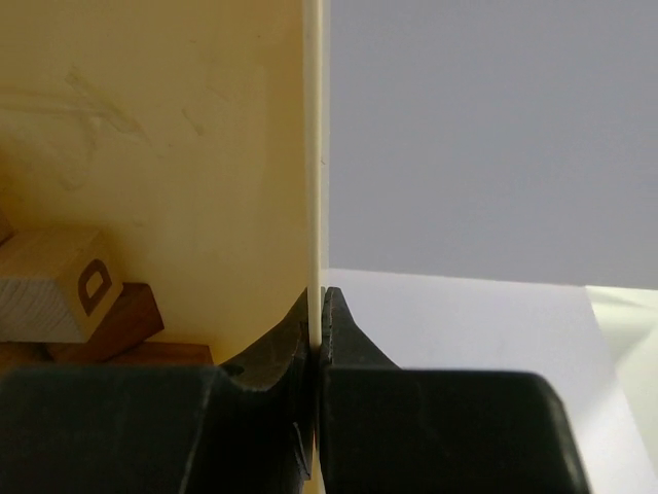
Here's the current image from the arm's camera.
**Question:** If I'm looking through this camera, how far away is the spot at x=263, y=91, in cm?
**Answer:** Estimated at 14.8 centimeters.

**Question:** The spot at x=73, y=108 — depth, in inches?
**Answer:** Roughly 5.9 inches from the viewpoint.

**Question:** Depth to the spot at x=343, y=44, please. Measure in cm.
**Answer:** It's about 47.1 centimeters away.

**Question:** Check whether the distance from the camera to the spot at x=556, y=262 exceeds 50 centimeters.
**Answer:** yes

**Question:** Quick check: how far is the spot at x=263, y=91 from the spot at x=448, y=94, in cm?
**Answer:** roughly 43.5 centimeters

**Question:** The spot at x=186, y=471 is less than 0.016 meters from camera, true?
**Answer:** no

